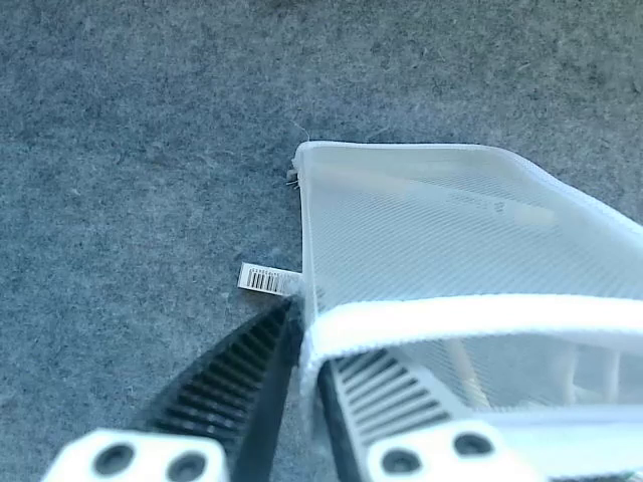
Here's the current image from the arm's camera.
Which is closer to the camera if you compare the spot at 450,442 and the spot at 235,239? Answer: The spot at 450,442
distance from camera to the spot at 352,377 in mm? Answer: 98 millimetres
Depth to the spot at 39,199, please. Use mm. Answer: 289 millimetres
